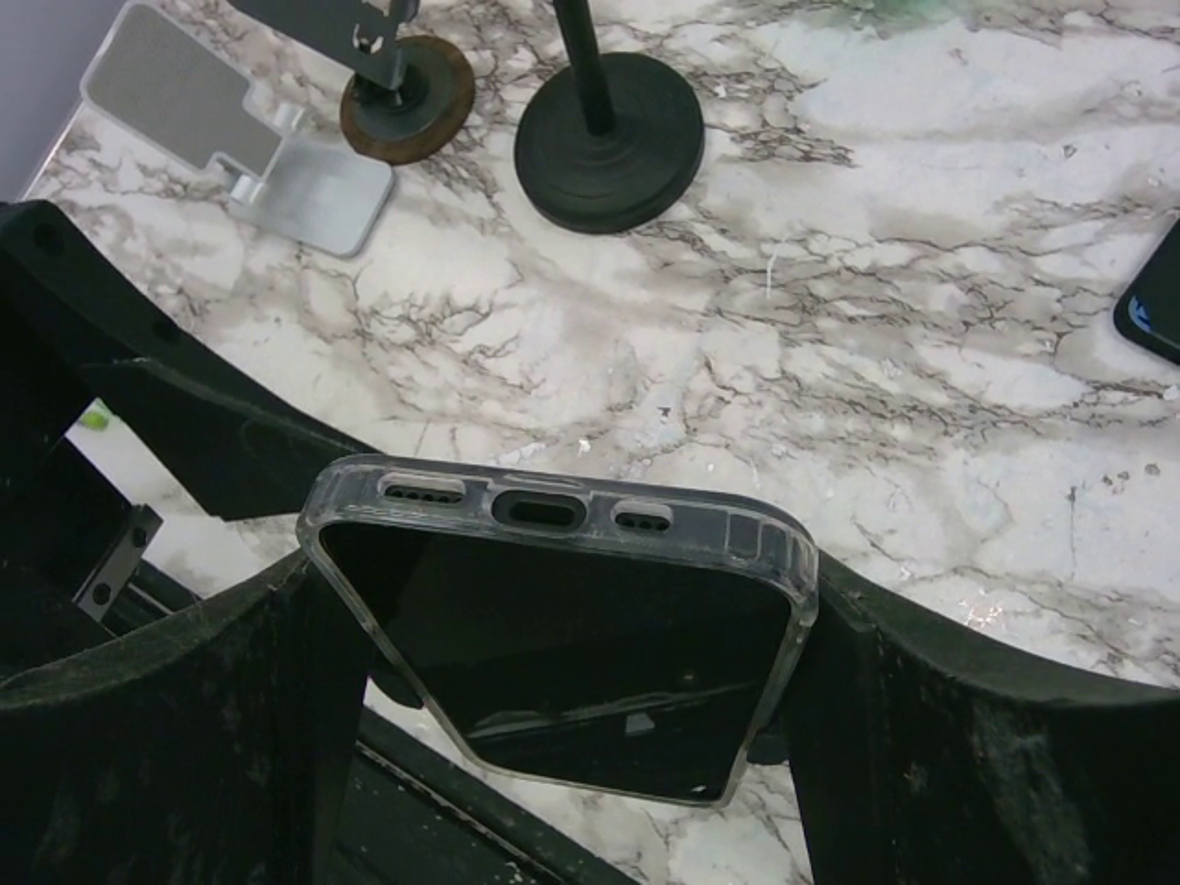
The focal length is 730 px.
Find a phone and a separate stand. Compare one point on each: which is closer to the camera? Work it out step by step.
Phone: at (600, 635), depth ≈ 11.1 cm
Separate stand: at (613, 133), depth ≈ 40.5 cm
Depths: 11.1 < 40.5
Answer: phone
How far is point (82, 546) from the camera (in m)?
0.203
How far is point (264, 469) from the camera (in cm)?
20.6
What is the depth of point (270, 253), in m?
0.468
